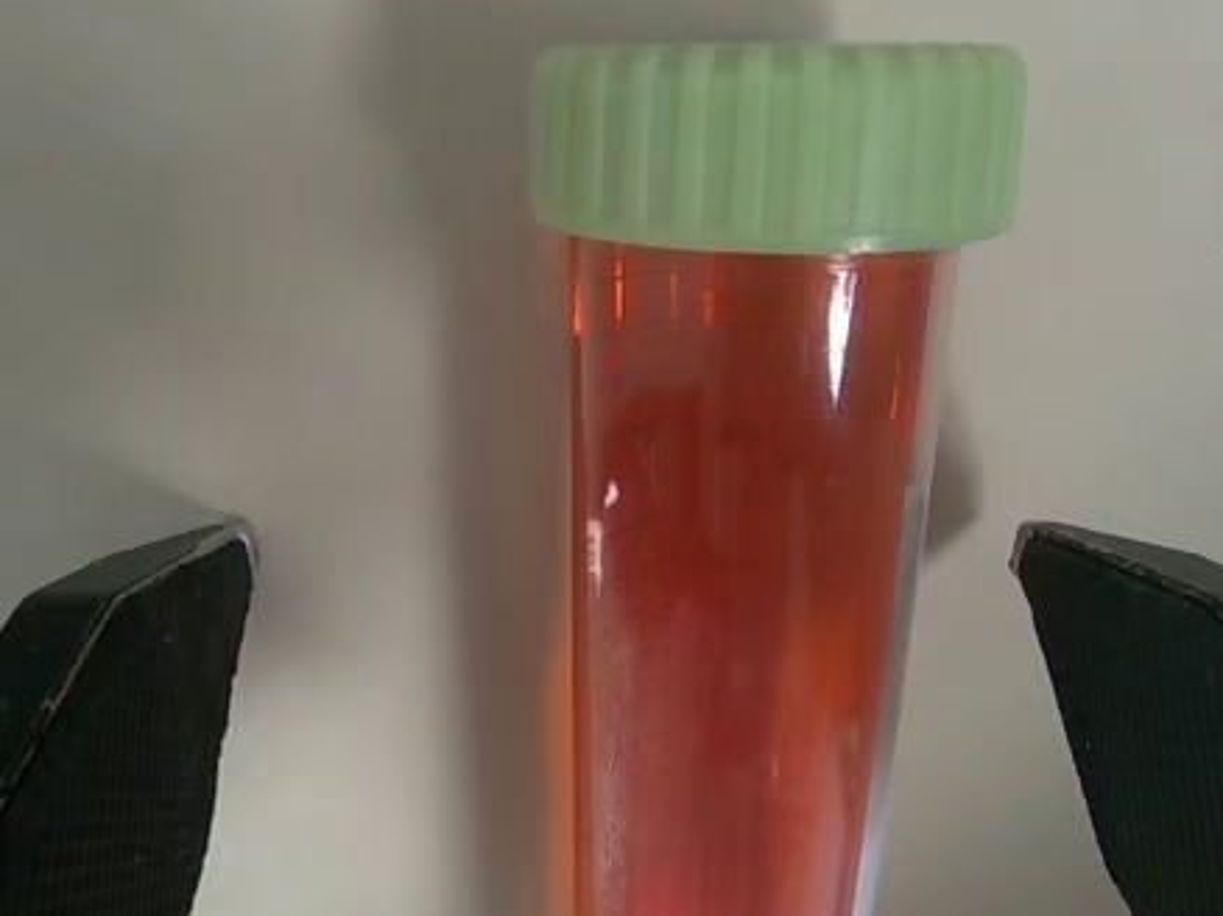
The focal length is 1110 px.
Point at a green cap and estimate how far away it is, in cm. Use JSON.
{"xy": [769, 149], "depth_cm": 7.1}
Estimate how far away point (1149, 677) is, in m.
0.079
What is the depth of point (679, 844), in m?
0.094
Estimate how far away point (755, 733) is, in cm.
8.9
